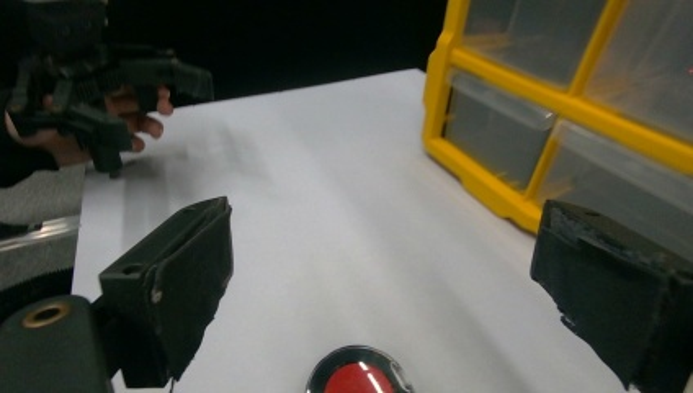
Tell me which of point [299, 187] and point [476, 297] sits nearer to the lens.
a) point [476, 297]
b) point [299, 187]
-> a
Depth of point [339, 94] from the viewer?
a) 37 cm
b) 26 cm
c) 53 cm
-> c
What is the direct line distance between point [339, 94] and point [299, 187]?
a) 11 cm
b) 23 cm
-> b
Distance between point [571, 148] and point [476, 297] please
a) 21 cm
b) 13 cm
-> b
Could you work out the distance between point [587, 149] and point [345, 198]?
a) 9 cm
b) 20 cm
-> b
